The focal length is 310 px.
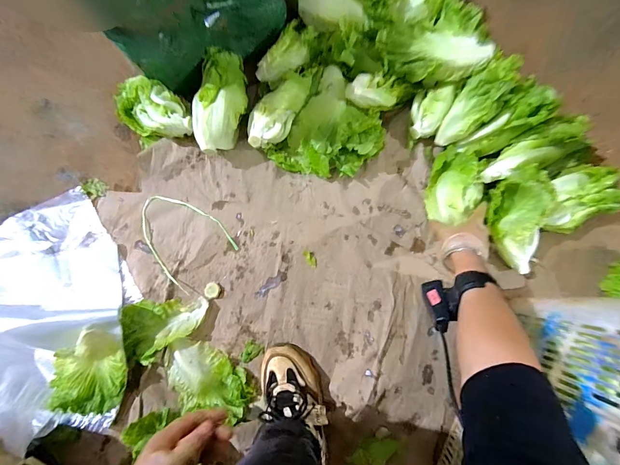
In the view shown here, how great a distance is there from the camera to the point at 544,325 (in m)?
0.468

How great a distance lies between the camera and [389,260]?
615 mm

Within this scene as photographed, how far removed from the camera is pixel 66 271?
593 mm

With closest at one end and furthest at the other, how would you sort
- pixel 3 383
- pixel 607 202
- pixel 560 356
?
pixel 560 356 < pixel 3 383 < pixel 607 202

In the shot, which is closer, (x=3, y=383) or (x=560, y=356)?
(x=560, y=356)

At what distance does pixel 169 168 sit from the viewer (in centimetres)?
63.8

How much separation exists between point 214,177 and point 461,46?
1.722ft

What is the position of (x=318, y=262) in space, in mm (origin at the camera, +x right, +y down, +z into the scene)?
(16, 60, 621)

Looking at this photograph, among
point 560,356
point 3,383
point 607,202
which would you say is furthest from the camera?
point 607,202

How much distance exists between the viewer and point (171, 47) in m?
0.559

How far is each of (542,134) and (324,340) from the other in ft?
1.857

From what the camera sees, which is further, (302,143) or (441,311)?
(302,143)

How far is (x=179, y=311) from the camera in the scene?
0.596 metres

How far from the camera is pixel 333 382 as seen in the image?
587 mm

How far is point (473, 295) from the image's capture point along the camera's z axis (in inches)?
15.52

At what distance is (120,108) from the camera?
2.042ft

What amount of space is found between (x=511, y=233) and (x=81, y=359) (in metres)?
0.809

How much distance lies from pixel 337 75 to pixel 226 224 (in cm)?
36.4

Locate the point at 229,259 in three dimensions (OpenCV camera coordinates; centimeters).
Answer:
(-16.2, 5.5, 62.4)

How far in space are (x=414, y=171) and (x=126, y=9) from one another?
0.569 meters

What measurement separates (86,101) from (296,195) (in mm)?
512

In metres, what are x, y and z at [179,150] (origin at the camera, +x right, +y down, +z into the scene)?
(-0.268, -0.168, 0.637)

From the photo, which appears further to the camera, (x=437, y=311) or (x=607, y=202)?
(x=607, y=202)
